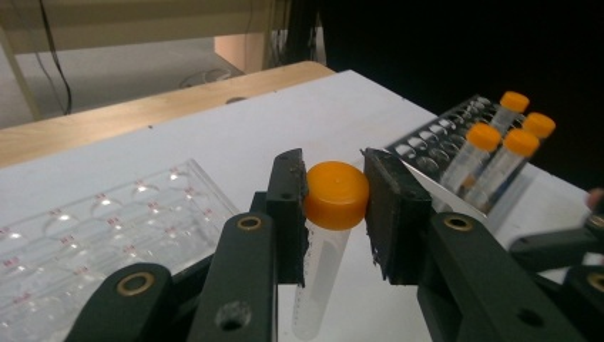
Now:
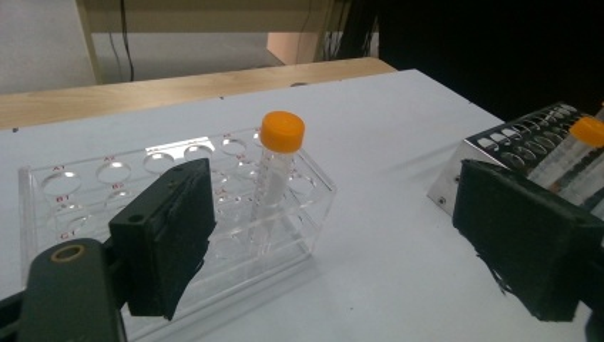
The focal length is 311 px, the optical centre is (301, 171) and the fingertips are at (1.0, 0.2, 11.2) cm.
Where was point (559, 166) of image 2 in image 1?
[465, 168]
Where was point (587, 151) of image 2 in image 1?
[483, 154]
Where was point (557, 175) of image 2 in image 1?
[464, 177]
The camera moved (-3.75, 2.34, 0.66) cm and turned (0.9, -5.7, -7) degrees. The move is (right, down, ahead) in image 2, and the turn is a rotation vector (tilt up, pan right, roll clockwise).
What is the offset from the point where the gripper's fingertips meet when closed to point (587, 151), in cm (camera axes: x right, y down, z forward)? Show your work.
In image 1: (483, 154)
Lens distortion: small
Without the rotation = (483, 154) rotated by (-0.9, 5.7, 7) degrees = (528, 184)
Disparity in x = 528 − 587 = -59 px
Pixels from centre = 528 − 301 = 227 px
Depth = (focal length × move right − pixels from centre × move ahead) / disparity = (311 × (-3.75) − 227 × 0.66) / (-59) = (-1166.25 − 149.82) / (-59) = -1316.07 / (-59) = 22.3 cm
Right of the camera ≈ 20.8 cm
Down from the camera ≈ -1.4 cm
From the fingertips = (right, down, depth) − fingertips = (20.8, -1.4, 22.3) − (1.0, 0.2, 11.2) = (19.8, -1.6, 11.1) cm
Between the fingers? no
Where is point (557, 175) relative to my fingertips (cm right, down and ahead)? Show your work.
In image 1: (464, 177)
Lens distortion: small
Without the rotation = (464, 177) rotated by (-0.9, 5.7, 7) degrees = (503, 205)
Disparity in x = 503 − 557 = -54 px
Pixels from centre = 503 − 301 = 202 px
Depth = (focal length × move right − pixels from centre × move ahead) / disparity = (311 × (-3.75) − 202 × 0.66) / (-54) = (-1166.25 − 133.32) / (-54) = -1299.57 / (-54) = 24.1 cm
Right of the camera ≈ 20.1 cm
Down from the camera ≈ 0.4 cm
From the fingertips = (right, down, depth) − fingertips = (20.1, 0.4, 24.1) − (1.0, 0.2, 11.2) = (19.1, 0.2, 12.9) cm
Between the fingers? no
